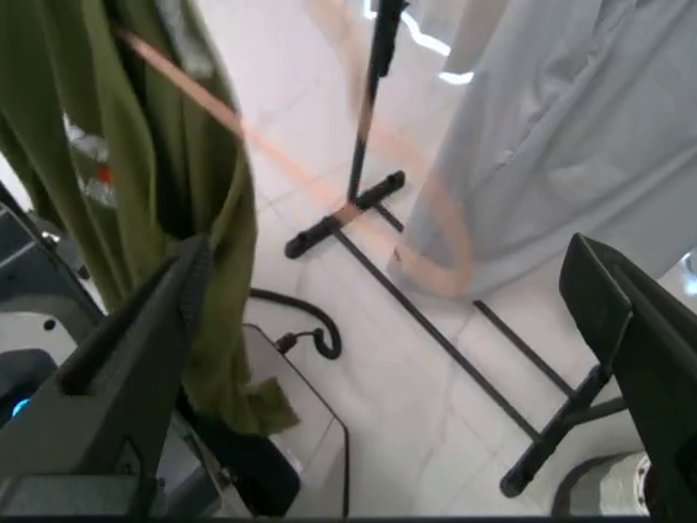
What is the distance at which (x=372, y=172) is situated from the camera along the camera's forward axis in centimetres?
133.0

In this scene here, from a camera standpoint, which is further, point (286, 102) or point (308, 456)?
point (286, 102)

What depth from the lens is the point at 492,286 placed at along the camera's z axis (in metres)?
0.883

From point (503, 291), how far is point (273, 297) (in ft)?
1.863

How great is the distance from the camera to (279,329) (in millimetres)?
1075

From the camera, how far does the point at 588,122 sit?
54.0cm

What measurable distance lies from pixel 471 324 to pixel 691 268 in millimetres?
701

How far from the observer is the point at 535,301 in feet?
3.844

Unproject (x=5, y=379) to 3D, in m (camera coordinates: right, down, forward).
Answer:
(-0.212, 0.073, 0.287)

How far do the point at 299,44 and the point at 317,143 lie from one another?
0.432 meters

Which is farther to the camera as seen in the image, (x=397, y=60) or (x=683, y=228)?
(x=397, y=60)

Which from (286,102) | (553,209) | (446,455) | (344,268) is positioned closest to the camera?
(553,209)

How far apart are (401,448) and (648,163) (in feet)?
2.304

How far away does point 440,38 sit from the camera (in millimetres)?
1625

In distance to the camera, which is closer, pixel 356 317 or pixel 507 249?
pixel 507 249

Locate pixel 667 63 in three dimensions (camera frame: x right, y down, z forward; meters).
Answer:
(0.330, -0.206, 0.477)

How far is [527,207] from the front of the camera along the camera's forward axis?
2.223 ft

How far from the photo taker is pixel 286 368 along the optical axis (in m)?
0.796

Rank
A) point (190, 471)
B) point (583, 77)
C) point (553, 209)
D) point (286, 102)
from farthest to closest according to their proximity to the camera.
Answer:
point (286, 102), point (553, 209), point (583, 77), point (190, 471)

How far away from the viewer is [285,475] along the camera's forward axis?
70.7cm

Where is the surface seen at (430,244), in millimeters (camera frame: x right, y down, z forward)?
(134, -28, 769)

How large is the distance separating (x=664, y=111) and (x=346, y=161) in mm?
893

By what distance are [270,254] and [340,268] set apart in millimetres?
175
